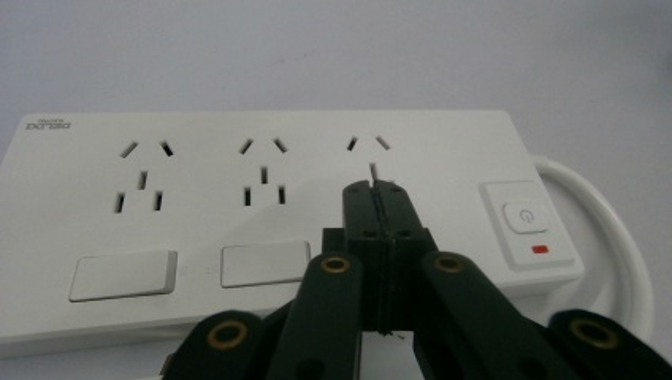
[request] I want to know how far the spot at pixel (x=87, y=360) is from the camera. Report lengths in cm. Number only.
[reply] 11.6
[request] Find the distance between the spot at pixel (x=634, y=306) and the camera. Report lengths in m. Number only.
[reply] 0.135
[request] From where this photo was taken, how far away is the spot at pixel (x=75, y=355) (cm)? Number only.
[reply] 11.6
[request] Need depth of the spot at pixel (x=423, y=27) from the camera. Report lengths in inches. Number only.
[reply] 9.4
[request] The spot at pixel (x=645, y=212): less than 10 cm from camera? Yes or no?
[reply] No.
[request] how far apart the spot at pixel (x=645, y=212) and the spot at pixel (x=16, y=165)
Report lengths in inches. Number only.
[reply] 11.2
